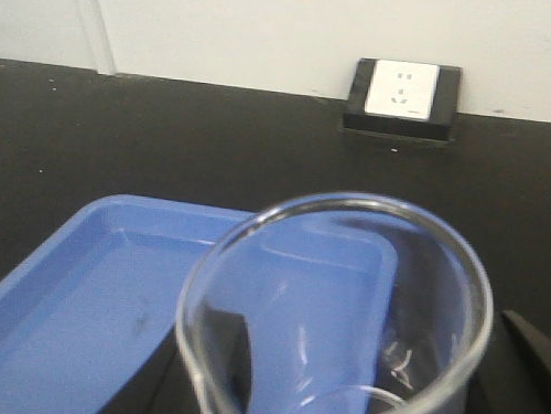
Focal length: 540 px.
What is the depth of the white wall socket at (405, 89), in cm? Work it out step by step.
True span ≈ 8.9 cm
Edge pixels: (369, 85), (434, 93)
Span in pixels = √((434 − 369)² + (93 − 85)²) = 65 px
Distance = focal length × true span / span in pixels = 540 × 8.9 / 65 = 73.9 cm
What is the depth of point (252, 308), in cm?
12.8
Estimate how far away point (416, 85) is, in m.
0.746
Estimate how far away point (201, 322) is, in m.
0.102
